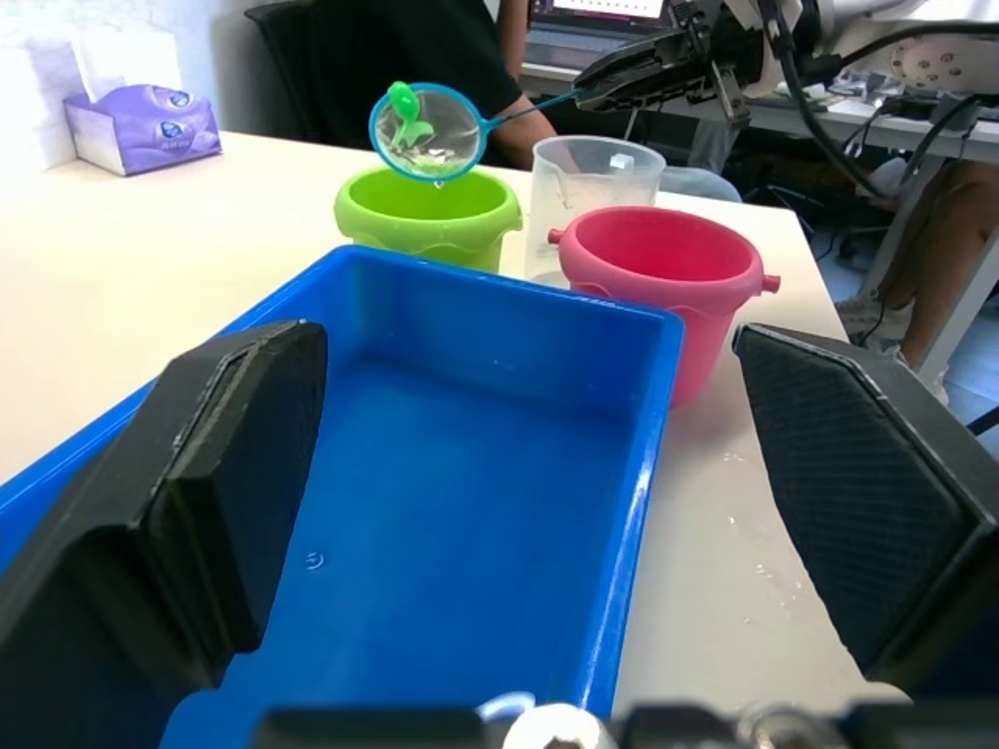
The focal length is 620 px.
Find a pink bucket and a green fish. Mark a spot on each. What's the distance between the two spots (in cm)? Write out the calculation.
Pink bucket: at (675, 261), depth ≈ 39.1 cm
Green fish: at (403, 100), depth ≈ 39.7 cm
Difference across the image ≈ 20.4 cm
Depth difference = 39.7 - 39.1 = 0.6 cm
Total distance = sqrt(difference across the image^2 + depth difference^2) = sqrt(20.4^2 + 0.6^2) = 20.4 cm
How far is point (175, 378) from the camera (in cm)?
6.8
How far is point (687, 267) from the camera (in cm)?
38.8
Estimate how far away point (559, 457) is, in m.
0.32
